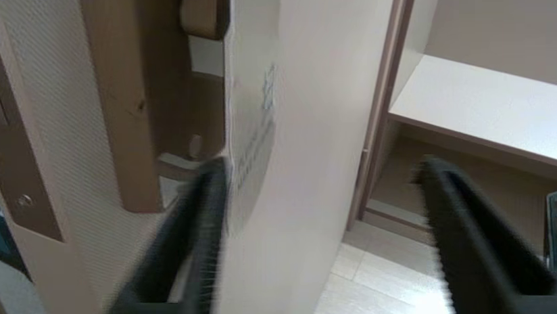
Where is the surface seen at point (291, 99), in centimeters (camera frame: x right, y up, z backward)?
(1.4, 6.1, -48.5)

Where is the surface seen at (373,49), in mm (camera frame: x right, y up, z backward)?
(199, 223, -932)

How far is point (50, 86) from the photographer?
163 mm

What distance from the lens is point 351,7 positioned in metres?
0.65

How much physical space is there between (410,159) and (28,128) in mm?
1591

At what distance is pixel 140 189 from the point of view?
0.21 meters

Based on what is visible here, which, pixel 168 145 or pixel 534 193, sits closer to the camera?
pixel 168 145

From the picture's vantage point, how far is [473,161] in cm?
154.5

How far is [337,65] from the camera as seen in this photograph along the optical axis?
664 millimetres

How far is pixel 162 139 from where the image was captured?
0.20 m

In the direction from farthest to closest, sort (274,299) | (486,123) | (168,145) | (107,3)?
1. (486,123)
2. (274,299)
3. (168,145)
4. (107,3)

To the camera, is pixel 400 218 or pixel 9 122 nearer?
pixel 9 122

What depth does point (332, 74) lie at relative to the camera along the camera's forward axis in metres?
0.65

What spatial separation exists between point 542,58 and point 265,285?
132.4 centimetres

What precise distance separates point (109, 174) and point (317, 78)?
403 mm

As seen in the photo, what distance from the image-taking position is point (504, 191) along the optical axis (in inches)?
58.48

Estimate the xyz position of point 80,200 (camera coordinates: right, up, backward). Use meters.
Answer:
(-0.087, -0.020, -0.194)

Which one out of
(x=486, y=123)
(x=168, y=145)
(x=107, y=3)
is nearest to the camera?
(x=107, y=3)

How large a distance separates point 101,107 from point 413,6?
1.00 meters

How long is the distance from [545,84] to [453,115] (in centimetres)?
45.3

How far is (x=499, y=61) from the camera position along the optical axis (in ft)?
4.92

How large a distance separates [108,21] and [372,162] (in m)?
1.18

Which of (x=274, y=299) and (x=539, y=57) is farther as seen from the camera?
(x=539, y=57)
